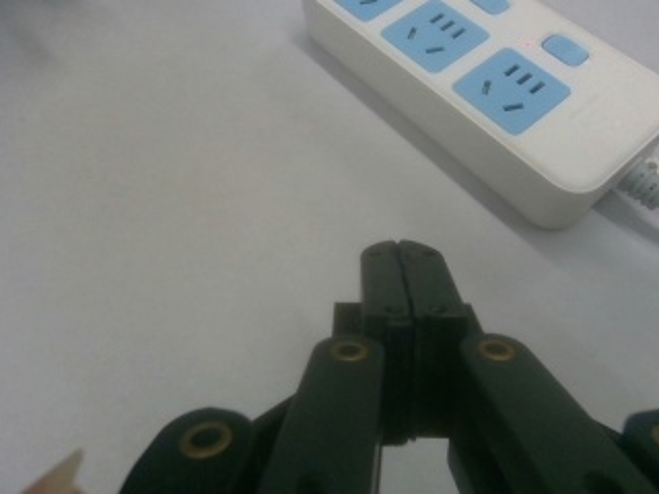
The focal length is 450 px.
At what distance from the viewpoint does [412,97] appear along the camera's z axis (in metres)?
0.187

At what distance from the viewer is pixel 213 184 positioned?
198 mm

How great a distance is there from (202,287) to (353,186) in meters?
0.074

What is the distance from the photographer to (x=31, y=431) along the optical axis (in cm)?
16.1

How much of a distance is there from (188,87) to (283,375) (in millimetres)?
149

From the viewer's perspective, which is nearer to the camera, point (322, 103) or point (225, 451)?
point (225, 451)

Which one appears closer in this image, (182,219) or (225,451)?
(225,451)

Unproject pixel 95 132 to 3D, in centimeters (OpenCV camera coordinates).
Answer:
(-11.0, -5.4, 21.7)

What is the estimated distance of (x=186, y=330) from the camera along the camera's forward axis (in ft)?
0.560

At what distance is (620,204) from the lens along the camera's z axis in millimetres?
175

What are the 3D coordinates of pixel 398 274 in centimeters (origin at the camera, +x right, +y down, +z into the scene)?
(1.5, 0.6, 9.5)

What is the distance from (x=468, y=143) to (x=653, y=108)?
6.9 cm

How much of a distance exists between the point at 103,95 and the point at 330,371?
0.215 m

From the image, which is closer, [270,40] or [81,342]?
[81,342]

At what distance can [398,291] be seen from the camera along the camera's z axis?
0.290ft

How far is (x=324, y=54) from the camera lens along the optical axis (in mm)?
225

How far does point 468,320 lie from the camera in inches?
3.22

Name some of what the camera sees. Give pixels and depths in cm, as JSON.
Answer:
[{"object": "power strip", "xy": [499, 97], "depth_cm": 16.8}]
